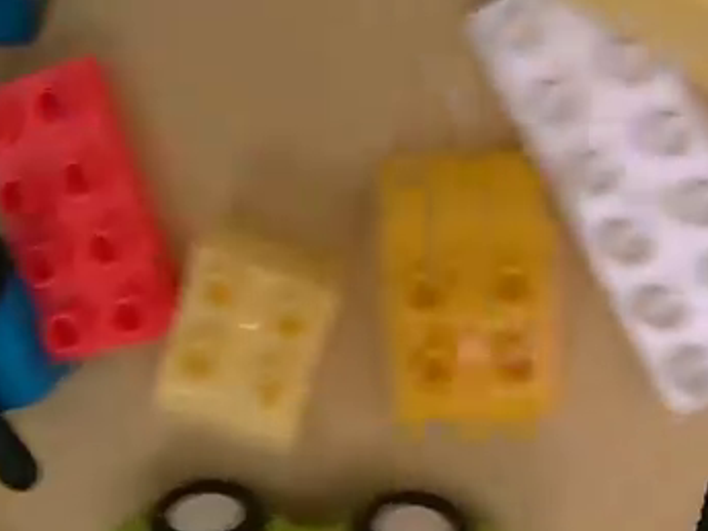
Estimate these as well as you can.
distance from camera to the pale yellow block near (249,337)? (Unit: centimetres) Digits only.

16.7

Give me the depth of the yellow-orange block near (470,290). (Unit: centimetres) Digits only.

16.1

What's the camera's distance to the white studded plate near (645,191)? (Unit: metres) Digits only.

0.164

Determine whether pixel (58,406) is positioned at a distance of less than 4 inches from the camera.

No

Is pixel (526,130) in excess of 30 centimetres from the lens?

No

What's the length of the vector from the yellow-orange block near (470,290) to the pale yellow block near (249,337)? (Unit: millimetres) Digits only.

46

